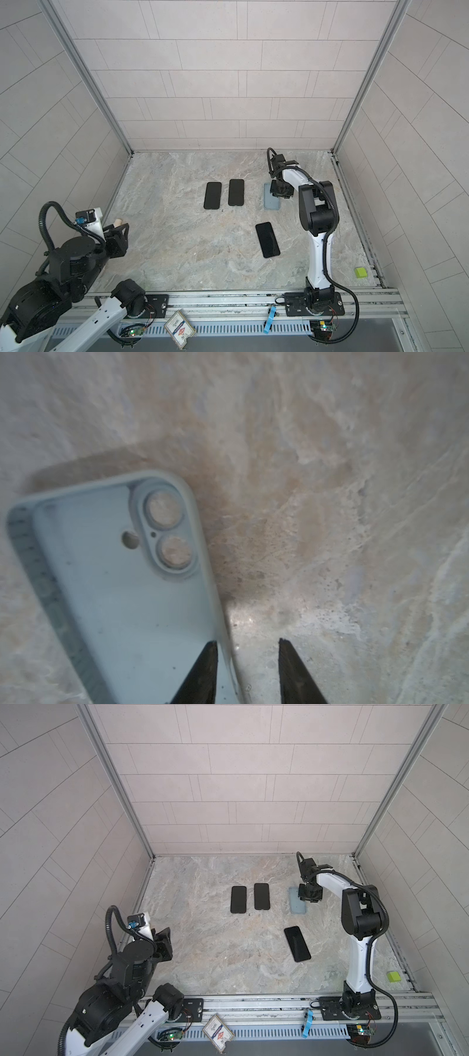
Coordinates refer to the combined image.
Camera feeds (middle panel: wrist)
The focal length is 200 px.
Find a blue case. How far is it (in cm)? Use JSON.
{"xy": [116, 593], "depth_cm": 9.9}
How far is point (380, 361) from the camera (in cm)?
7.9
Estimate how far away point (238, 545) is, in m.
0.096
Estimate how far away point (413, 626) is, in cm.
11.3
